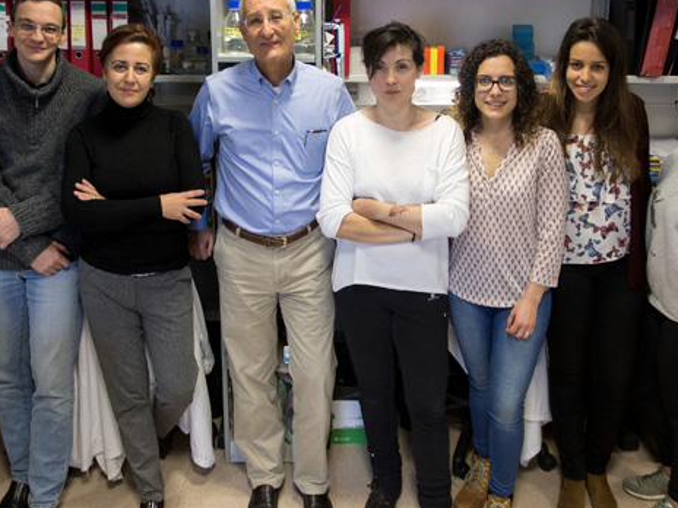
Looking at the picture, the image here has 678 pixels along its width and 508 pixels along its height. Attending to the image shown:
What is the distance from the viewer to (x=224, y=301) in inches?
101

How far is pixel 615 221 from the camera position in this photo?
2347 mm

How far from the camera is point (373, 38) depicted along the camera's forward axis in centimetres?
223

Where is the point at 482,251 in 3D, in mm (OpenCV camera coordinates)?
(401, -7, 2306)

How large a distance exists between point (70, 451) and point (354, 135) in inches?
54.4

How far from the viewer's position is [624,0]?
3085 millimetres

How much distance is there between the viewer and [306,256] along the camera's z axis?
8.10 feet

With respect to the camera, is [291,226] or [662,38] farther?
[662,38]

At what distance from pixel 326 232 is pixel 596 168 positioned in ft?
2.56

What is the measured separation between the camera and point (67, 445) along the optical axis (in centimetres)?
256

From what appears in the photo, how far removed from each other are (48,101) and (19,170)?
212 millimetres

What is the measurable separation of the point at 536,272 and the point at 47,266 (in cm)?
138

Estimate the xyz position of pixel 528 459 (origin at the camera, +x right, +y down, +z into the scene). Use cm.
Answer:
(63, 69, 281)

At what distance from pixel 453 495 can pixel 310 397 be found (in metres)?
0.62

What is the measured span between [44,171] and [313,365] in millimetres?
984

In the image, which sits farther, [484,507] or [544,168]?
[484,507]

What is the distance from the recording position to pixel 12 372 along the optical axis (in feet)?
8.26

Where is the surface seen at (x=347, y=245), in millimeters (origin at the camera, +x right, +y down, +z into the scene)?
(23, -24, 2366)

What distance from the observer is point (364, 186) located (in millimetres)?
2293

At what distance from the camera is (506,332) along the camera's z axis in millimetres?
2338

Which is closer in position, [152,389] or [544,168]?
[544,168]
